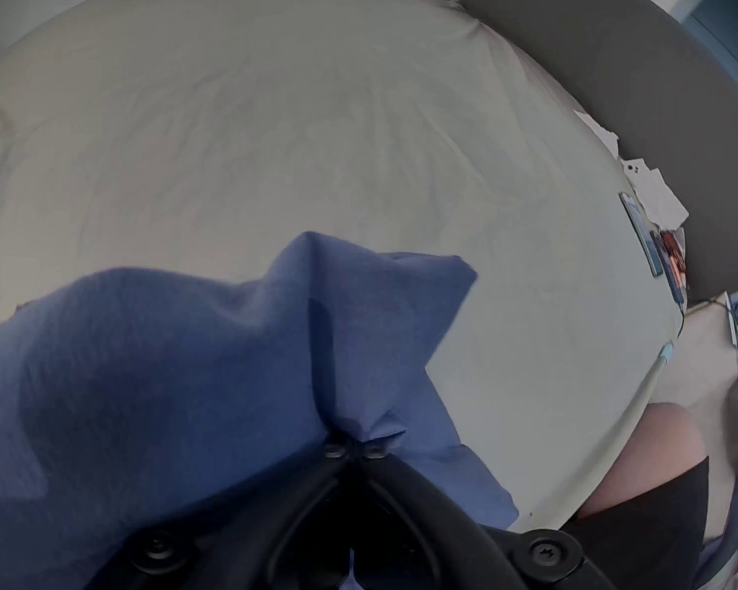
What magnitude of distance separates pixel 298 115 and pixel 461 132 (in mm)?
143

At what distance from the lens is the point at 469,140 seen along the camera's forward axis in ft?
0.72

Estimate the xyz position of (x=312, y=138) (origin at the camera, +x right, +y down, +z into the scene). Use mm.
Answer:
(-35, -101, 162)

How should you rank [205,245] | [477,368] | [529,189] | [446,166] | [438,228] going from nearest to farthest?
[205,245] < [477,368] < [438,228] < [446,166] < [529,189]

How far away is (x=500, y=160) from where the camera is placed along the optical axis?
0.739 ft

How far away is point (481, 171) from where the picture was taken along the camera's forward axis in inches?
8.11

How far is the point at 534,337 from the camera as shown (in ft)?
0.53

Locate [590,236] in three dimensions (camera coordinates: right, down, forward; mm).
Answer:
(240, -65, 244)

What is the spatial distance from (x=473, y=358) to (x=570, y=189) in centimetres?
27.2

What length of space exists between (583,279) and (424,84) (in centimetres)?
24.6

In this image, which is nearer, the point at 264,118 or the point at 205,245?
the point at 205,245

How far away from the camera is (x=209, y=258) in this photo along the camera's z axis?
0.12 meters

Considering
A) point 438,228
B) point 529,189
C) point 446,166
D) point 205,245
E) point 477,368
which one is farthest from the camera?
point 529,189

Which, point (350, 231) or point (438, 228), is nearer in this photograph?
point (350, 231)

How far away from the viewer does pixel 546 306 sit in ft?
0.58

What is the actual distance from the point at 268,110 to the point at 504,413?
24.2 centimetres

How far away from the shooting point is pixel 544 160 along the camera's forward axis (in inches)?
10.54

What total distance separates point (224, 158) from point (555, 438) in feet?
0.88

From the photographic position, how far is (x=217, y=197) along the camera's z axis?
0.419 ft

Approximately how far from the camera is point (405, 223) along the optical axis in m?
0.16

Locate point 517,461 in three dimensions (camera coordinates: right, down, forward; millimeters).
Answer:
(86, 94, 129)

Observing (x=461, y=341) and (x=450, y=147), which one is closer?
(x=461, y=341)

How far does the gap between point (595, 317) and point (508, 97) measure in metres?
0.33
